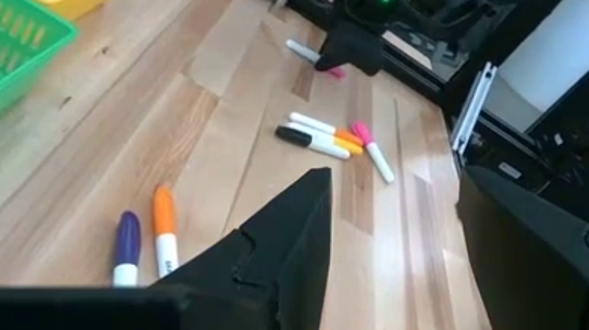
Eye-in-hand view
- Please indicate whether the purple-capped marker at <129, 227> is to the left or right of the robot's gripper in the image.
- Left.
- Would moving the gripper ahead by 67 mm carry its fingertips past the purple-capped marker at <129, 227>?
- No.
